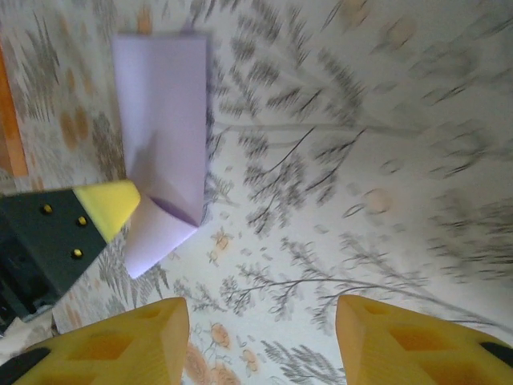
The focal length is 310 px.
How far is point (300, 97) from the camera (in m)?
0.124
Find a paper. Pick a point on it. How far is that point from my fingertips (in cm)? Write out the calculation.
Where the fingertips would meet: at (262, 311), depth ≈ 9.3 cm
Paper: at (161, 71), depth ≈ 18.3 cm
Ahead = object depth - fingertip depth = 18.3 - 9.3 = 9.0 cm
Right of the fingertips ≈ -5.8 cm
Down from the fingertips ≈ -10.6 cm
Total distance = sqrt(ahead^2 + right^2 + down^2) = sqrt(9.0^2 + (-5.8)^2 + (-10.6)^2) = 15.1 cm
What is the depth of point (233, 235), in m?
0.172
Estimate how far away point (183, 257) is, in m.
0.214
